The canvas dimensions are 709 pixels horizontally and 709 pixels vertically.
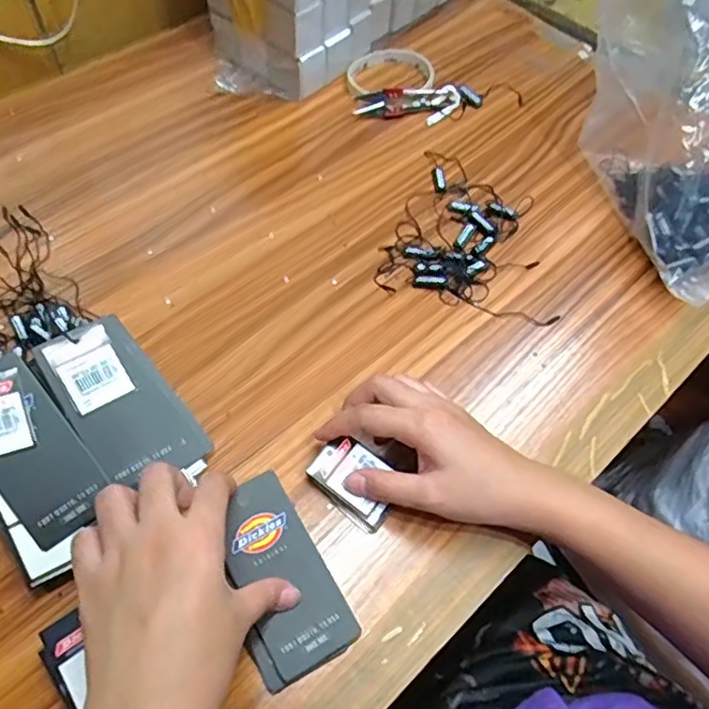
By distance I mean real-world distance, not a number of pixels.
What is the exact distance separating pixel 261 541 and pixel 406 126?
1.368ft

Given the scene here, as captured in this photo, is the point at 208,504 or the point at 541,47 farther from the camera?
the point at 541,47

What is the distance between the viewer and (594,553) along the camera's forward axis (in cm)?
33.7

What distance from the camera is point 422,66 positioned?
2.048 feet

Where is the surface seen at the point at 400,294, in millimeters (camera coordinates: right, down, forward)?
(37, -47, 476)

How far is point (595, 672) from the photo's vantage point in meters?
0.414

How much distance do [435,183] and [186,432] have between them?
0.317m

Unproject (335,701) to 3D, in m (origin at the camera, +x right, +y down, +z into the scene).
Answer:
(-0.011, 0.190, 0.328)

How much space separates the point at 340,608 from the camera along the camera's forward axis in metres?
0.348

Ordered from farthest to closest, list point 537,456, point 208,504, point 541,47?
point 541,47 → point 537,456 → point 208,504

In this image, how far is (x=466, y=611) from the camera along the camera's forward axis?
0.359 metres

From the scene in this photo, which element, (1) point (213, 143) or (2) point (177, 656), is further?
(1) point (213, 143)

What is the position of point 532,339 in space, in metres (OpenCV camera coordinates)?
(0.136, -0.012, 0.458)

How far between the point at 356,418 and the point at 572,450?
15.8 cm

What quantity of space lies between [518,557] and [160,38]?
0.606 metres

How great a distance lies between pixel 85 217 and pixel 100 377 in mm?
194

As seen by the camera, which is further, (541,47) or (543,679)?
(541,47)

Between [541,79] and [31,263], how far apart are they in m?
0.529

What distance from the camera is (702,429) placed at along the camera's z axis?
1103mm

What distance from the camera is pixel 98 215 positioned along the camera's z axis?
0.504m

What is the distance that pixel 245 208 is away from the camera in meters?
0.517

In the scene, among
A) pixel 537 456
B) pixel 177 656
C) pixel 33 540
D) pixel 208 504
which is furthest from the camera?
pixel 537 456

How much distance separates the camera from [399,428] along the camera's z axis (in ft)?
1.178
